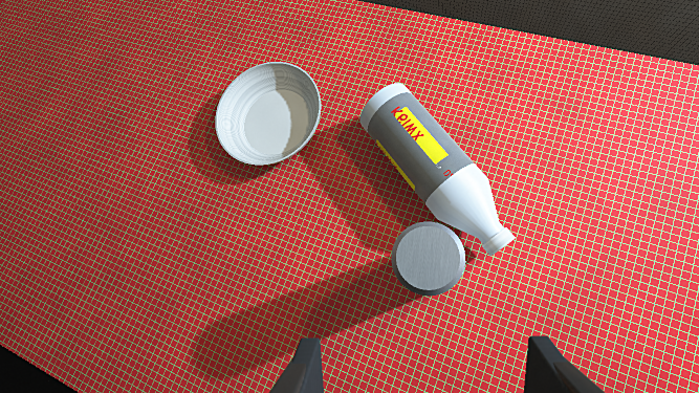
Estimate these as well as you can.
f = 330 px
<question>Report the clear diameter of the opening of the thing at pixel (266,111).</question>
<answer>133 mm</answer>
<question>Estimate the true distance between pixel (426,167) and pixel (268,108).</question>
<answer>239 mm</answer>
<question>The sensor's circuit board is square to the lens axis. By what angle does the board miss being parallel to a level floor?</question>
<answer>20°</answer>
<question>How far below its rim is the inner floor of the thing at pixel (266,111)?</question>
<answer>26 mm</answer>
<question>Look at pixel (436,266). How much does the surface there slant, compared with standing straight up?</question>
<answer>90°</answer>
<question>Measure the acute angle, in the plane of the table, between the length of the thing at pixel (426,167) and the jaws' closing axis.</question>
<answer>55°</answer>
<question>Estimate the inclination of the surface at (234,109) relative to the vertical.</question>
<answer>43°</answer>
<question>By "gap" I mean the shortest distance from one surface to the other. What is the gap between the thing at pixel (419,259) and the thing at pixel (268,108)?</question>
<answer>171 mm</answer>
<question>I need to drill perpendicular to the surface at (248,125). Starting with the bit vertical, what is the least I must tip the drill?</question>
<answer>2°</answer>
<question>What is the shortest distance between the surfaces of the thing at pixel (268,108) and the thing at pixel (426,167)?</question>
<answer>52 mm</answer>
